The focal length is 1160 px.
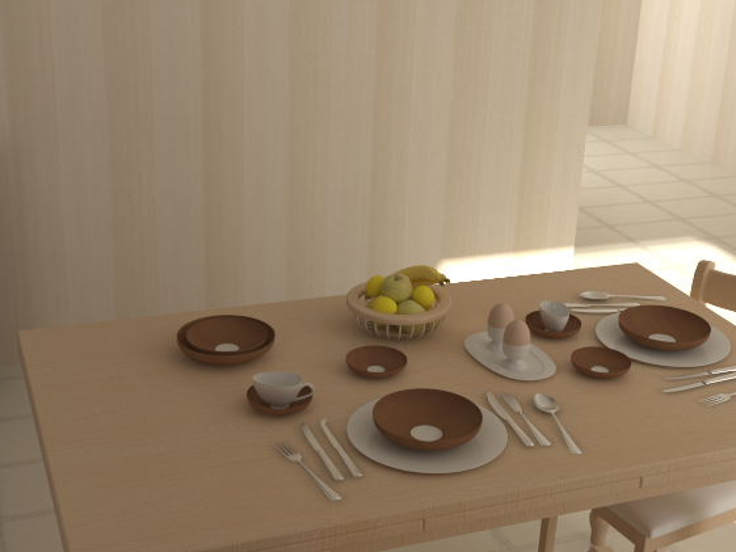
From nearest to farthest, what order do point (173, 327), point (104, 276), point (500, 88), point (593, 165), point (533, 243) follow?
point (173, 327), point (104, 276), point (500, 88), point (533, 243), point (593, 165)

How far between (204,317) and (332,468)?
622mm

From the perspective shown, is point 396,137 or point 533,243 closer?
point 396,137

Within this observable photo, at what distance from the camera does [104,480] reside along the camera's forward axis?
1.99 m

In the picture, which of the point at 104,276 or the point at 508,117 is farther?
the point at 508,117

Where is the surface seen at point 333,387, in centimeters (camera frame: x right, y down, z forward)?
(-7, 22, 233)

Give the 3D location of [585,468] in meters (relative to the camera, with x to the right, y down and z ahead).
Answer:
(0.39, 0.35, 2.07)

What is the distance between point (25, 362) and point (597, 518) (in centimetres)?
159

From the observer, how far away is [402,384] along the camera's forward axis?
235 cm

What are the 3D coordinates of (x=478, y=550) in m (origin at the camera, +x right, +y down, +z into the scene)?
(0.30, 0.74, 3.15)

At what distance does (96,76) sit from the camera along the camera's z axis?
382cm

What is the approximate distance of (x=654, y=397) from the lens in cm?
233

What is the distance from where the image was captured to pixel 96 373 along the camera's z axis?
2352mm

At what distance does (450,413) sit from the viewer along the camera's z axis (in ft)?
7.27

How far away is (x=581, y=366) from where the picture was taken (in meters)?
2.45

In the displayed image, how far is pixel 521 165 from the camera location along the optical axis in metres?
4.51

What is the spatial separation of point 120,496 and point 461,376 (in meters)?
0.77

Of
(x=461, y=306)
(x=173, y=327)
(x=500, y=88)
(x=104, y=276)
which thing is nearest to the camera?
(x=173, y=327)

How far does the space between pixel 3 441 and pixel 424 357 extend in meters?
1.71

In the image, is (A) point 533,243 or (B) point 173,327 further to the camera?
(A) point 533,243

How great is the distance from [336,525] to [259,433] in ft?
1.06

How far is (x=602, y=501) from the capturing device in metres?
2.24

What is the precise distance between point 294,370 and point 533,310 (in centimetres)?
65
